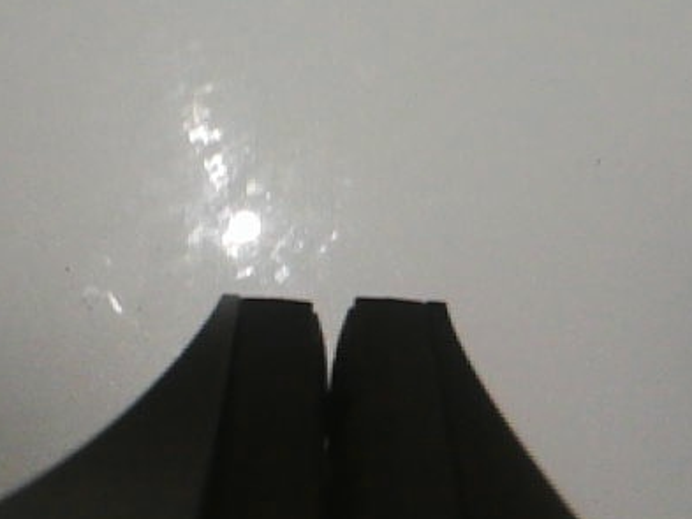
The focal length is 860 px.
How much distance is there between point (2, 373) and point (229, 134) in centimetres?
13.7

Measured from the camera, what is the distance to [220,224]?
36.7 centimetres

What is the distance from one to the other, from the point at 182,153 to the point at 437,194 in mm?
115

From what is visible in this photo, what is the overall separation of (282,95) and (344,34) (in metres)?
0.049

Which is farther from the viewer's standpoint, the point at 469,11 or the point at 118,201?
the point at 469,11

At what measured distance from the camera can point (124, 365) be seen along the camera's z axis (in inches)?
13.29

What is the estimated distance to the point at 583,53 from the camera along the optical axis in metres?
0.415

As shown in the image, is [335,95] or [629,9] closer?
[335,95]

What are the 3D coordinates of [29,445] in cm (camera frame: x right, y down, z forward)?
(-11.5, 6.7, 32.3)

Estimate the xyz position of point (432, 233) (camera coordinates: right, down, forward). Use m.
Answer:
(0.037, -0.011, 0.367)

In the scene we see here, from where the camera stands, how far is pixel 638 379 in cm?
34.1

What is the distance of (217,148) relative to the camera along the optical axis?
38.4 cm

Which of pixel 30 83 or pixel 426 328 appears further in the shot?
pixel 30 83

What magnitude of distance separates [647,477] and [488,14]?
8.94 inches

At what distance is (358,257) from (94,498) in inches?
11.29

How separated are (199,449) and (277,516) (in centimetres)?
1.1

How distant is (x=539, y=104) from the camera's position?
1.313 feet

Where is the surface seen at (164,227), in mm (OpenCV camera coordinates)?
(-77, -13, 365)

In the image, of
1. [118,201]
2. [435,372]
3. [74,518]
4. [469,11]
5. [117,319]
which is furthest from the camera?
[469,11]

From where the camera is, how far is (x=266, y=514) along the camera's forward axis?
0.260 ft

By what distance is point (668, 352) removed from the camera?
0.347 metres

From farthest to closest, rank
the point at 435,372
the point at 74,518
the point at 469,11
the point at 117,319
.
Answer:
the point at 469,11 → the point at 117,319 → the point at 435,372 → the point at 74,518

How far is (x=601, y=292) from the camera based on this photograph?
35.7cm
